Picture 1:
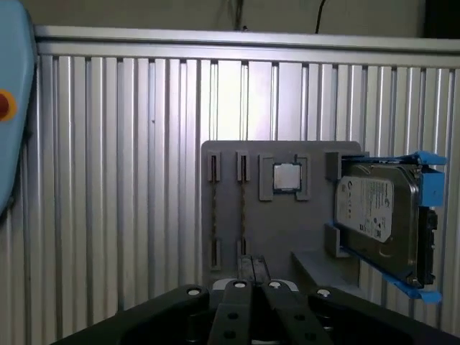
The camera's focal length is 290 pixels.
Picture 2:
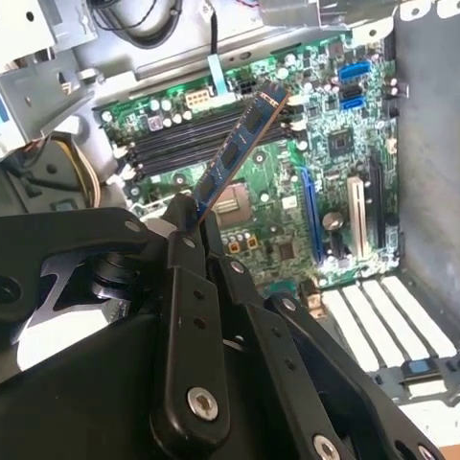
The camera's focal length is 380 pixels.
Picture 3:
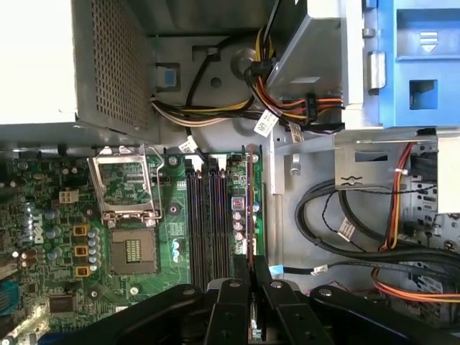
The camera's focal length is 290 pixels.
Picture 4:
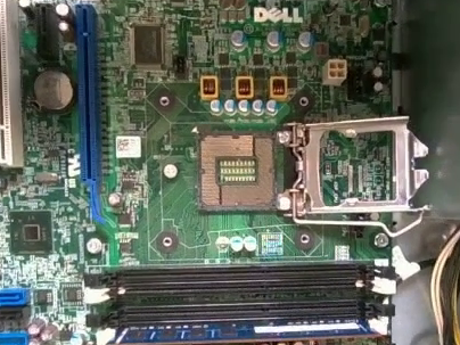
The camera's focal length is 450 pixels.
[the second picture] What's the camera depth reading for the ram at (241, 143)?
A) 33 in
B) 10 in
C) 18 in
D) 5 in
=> D)
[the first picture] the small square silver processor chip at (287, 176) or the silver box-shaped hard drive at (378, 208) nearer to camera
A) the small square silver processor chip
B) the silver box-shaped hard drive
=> B)
